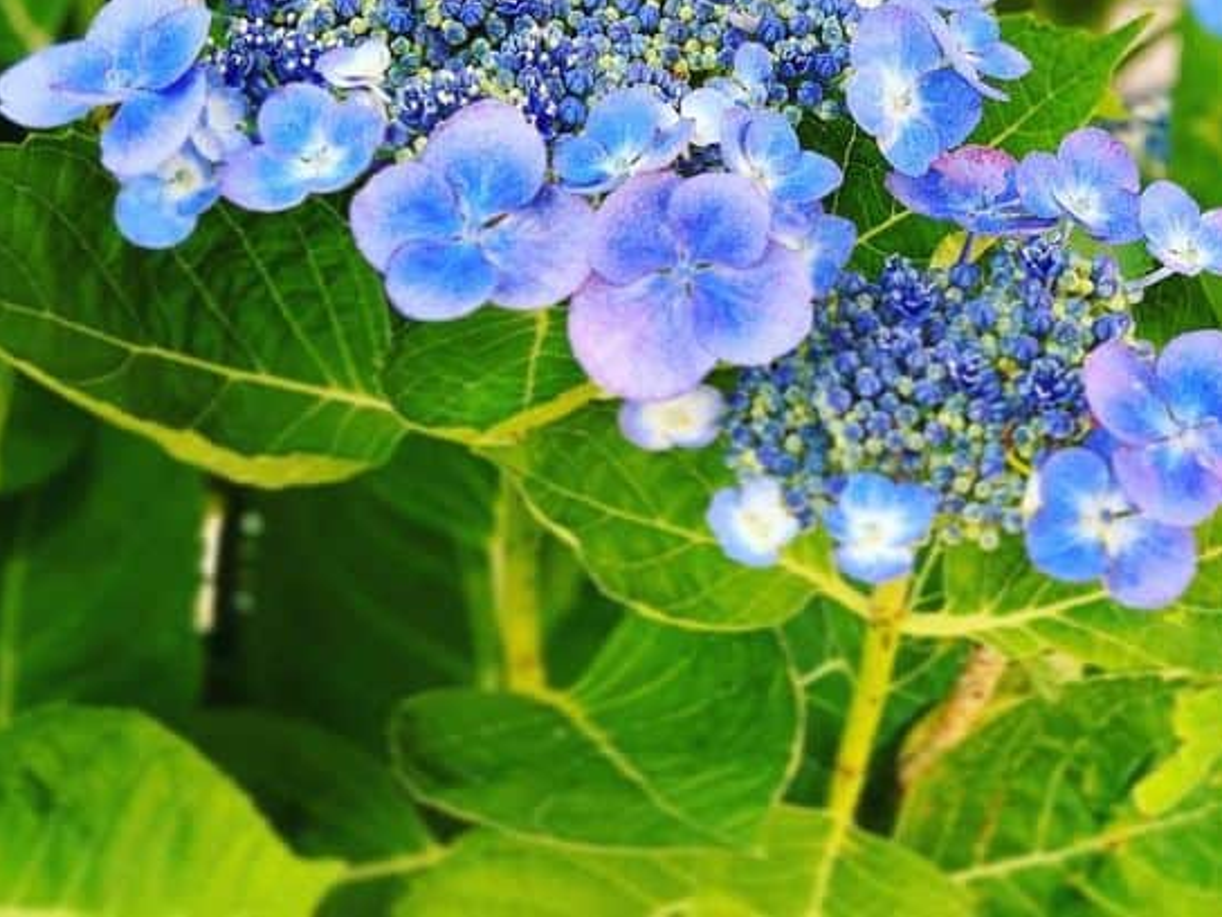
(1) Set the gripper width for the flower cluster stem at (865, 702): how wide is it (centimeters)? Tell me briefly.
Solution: The flower cluster stem at (865, 702) is roughly 0.5cm across.
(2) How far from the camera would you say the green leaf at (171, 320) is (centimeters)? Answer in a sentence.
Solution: The z-distance from the camera to the green leaf at (171, 320) is 52.8cm.
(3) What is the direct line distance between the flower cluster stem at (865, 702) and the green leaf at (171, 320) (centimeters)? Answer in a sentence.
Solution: The 3D distance between the flower cluster stem at (865, 702) and the green leaf at (171, 320) comes to 10.9cm.
